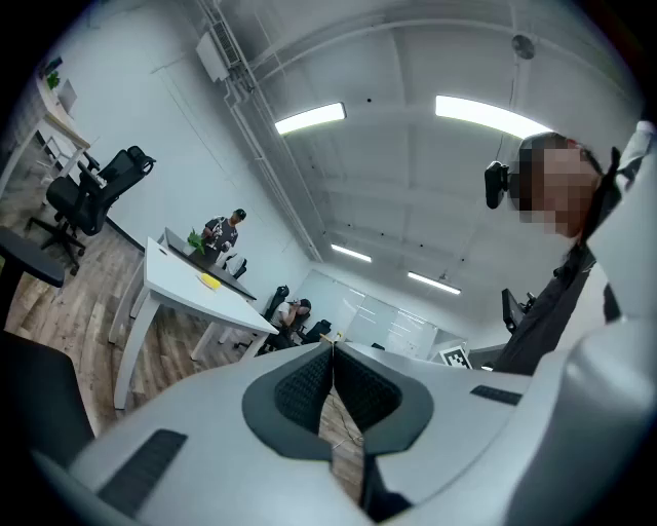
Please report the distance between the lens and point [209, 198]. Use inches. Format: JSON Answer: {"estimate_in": 98.2}
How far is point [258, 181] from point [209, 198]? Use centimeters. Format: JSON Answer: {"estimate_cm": 119.1}
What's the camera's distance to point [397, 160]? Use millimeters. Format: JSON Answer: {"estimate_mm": 2360}
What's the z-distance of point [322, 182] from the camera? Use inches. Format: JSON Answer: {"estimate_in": 143.3}
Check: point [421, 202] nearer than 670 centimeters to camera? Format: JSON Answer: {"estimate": true}
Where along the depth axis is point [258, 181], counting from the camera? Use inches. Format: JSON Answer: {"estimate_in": 126.5}
